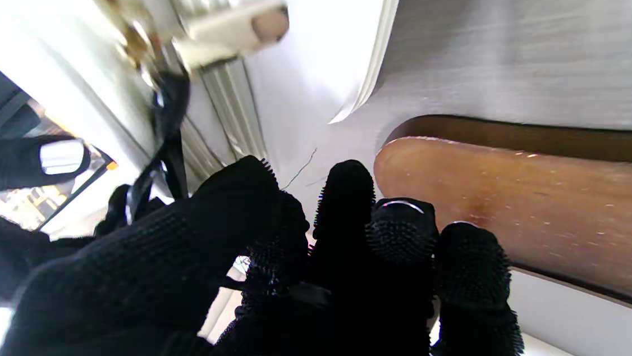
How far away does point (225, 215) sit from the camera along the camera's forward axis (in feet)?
0.25

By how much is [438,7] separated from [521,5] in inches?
1.11

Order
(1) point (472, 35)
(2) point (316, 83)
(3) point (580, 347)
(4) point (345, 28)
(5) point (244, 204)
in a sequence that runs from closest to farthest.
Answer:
(5) point (244, 204) → (1) point (472, 35) → (4) point (345, 28) → (2) point (316, 83) → (3) point (580, 347)

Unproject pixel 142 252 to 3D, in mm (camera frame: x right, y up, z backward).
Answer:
(-35, -15, -60)

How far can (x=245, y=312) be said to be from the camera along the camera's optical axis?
0.317 feet

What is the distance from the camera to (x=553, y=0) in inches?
3.77

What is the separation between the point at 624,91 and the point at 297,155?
0.25 meters

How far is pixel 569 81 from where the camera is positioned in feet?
0.35

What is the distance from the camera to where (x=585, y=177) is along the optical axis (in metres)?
0.12

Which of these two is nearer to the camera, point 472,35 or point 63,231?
point 472,35

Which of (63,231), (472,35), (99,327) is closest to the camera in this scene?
(99,327)

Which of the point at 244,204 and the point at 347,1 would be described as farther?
the point at 347,1

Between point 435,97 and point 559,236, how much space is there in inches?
3.88

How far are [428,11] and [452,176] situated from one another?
0.287 ft

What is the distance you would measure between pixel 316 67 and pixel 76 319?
170 mm

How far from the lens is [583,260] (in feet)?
0.54

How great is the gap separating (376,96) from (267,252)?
116mm

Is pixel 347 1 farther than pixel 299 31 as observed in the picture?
No

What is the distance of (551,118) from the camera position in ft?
0.40

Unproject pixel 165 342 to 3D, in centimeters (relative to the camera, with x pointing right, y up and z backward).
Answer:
(-2.6, -2.9, -5.1)

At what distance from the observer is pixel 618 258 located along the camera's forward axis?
146mm

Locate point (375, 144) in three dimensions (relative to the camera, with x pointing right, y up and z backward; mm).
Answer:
(42, 24, -221)

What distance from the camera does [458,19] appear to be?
11.8 centimetres
